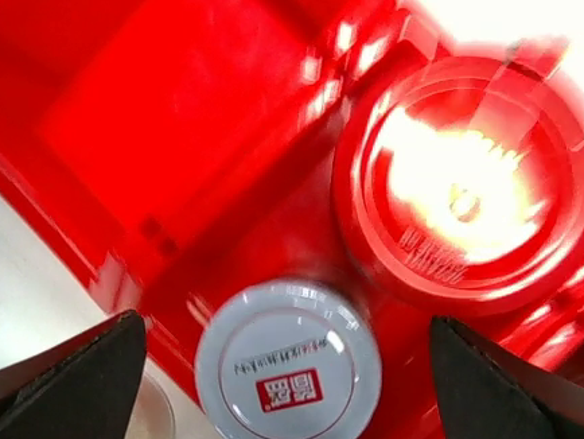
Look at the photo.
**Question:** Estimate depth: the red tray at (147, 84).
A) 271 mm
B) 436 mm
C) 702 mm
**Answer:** A

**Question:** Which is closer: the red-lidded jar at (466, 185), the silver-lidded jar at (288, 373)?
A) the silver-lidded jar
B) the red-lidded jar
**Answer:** B

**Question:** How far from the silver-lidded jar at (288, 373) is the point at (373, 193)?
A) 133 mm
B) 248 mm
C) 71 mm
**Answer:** C

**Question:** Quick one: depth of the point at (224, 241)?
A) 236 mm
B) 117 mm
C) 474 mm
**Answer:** A

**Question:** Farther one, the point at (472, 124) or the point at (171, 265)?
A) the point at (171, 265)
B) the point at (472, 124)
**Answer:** A

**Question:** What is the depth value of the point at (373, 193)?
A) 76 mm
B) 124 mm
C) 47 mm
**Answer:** B

